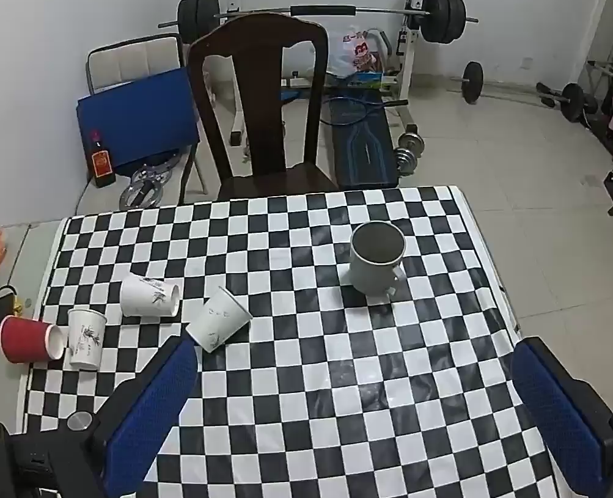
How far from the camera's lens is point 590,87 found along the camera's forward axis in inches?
83.14

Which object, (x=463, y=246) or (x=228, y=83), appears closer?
(x=463, y=246)

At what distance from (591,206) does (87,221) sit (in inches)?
87.29

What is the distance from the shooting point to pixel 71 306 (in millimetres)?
583

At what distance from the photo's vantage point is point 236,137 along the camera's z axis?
1941 mm

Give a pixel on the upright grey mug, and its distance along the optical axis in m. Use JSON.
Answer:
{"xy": [377, 266], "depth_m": 0.511}

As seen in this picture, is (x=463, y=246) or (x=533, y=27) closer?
(x=463, y=246)

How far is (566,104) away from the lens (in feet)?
6.908

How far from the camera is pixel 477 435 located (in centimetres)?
43.7

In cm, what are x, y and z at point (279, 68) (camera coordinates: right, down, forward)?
(-8.8, -50.9, 98.6)

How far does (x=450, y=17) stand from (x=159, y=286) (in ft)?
5.730

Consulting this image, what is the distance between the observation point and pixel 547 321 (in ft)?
4.117

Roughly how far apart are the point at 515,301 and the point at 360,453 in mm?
1163

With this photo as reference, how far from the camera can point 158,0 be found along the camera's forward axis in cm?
163.5

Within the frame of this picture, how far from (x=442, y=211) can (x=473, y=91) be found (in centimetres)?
190.1

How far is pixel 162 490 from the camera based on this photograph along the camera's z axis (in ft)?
1.345

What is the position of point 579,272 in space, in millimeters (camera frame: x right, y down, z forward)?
(1223, 121, 1377)

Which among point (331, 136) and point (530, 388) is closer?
point (530, 388)
